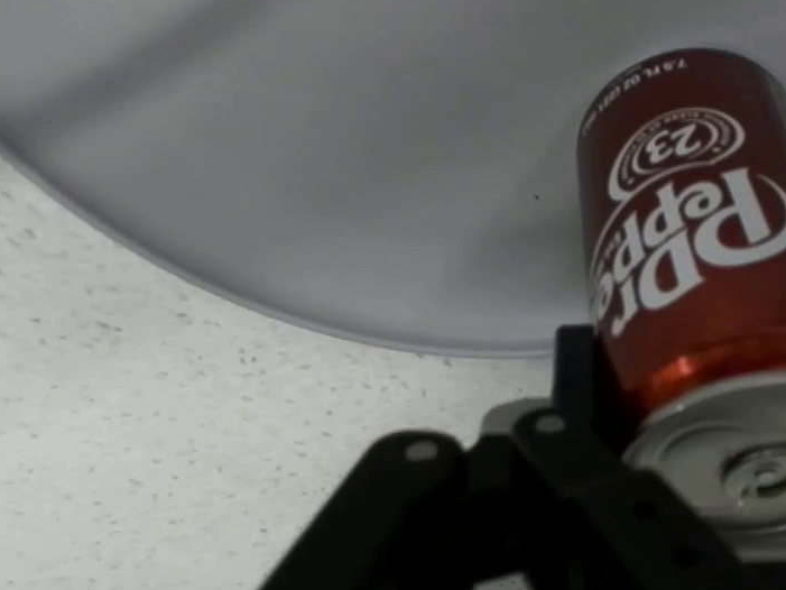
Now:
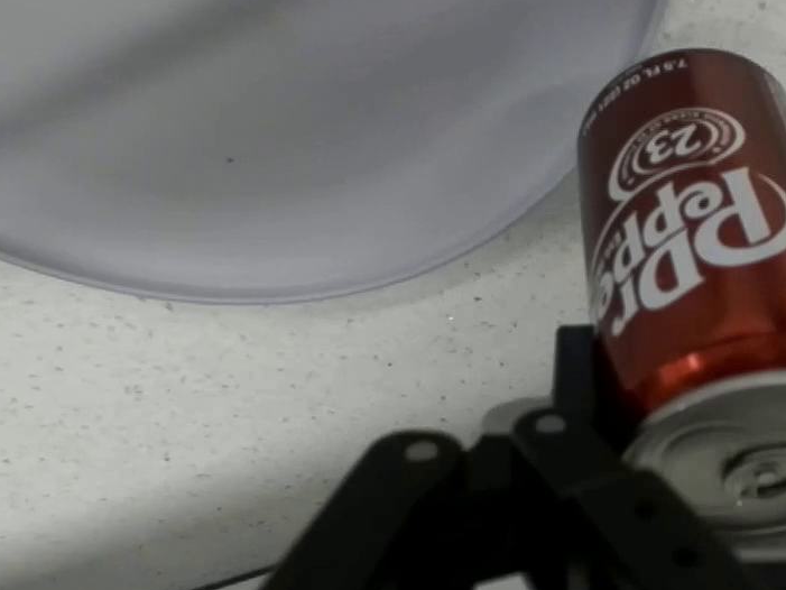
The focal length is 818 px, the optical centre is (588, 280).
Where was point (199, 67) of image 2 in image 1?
[520, 93]
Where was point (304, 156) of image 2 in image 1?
hidden
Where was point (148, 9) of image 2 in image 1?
[474, 31]
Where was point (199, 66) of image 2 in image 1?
[520, 92]
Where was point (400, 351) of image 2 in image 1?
hidden
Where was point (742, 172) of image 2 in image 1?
moved
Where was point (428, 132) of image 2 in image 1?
hidden
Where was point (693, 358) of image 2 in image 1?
moved
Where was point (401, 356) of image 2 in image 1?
hidden
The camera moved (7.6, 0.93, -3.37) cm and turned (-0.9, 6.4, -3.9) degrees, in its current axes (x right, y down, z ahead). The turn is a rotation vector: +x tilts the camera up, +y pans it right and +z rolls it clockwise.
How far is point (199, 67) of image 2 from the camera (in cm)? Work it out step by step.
In image 1: (520, 93)
Lens distortion: small
Without the rotation = (520, 93) rotated by (0.9, -6.4, 3.9) degrees = (440, 69)
Shift in x = 440 - 199 = 241 px
Pixels from centre = 440 - 588 = -148 px
Depth = (focal length * move right - pixels from centre * move ahead) / shift = (818 * 7.6 - (-148) * (-3.37)) / 241 = (6216.8 - 498.76) / 241 = 5718.04 / 241 = 23.7 cm
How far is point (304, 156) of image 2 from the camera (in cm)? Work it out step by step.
In image 1: hidden, so can't triangulate
Estimated depth ≈ 25.9 cm
